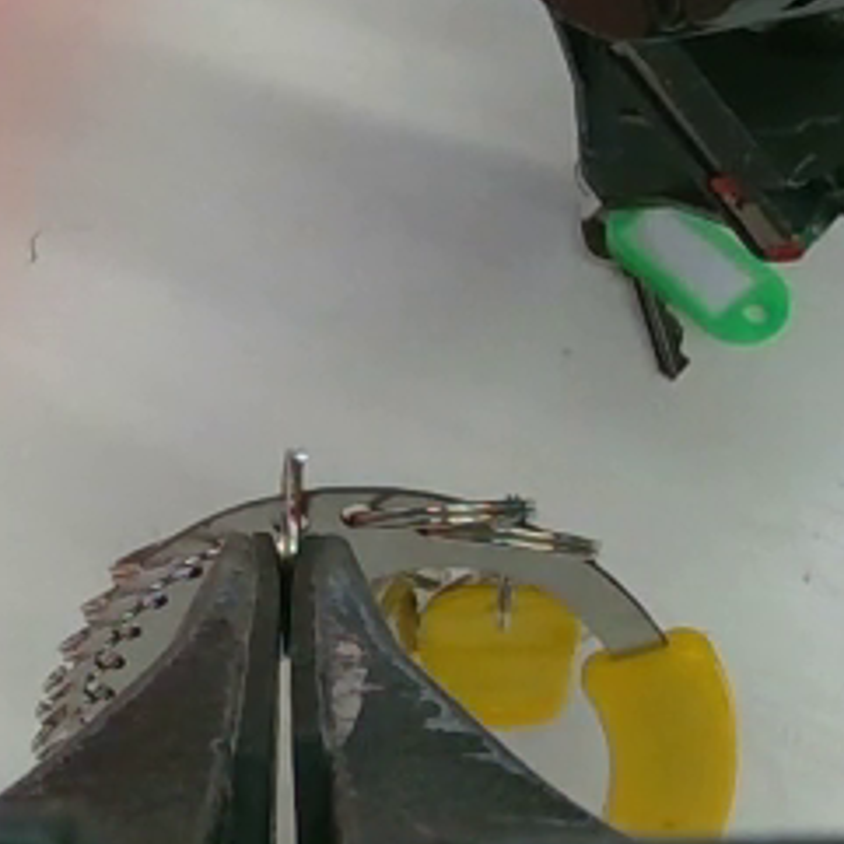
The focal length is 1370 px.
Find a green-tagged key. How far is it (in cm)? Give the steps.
Location: (688, 257)
Edges: (629, 210), (775, 331)
Span in pixels = sqrt((775 - 629)^2 + (331 - 210)^2) = 190 px
Physical span ≈ 4.2 cm
Depth = focal length * physical span / span in pixels = 1370 * 4.2 / 190 = 30.3 cm
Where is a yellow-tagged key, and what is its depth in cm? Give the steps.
Location: (663, 695)
Edges: (610, 747), (734, 726)
Span in pixels = sqrt((734 - 610)^2 + (747 - 726)^2) = 126 px
Physical span ≈ 1.6 cm
Depth = focal length * physical span / span in pixels = 1370 * 1.6 / 126 = 17.4 cm
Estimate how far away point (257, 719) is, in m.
0.094
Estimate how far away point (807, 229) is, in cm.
22.5
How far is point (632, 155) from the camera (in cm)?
29.3
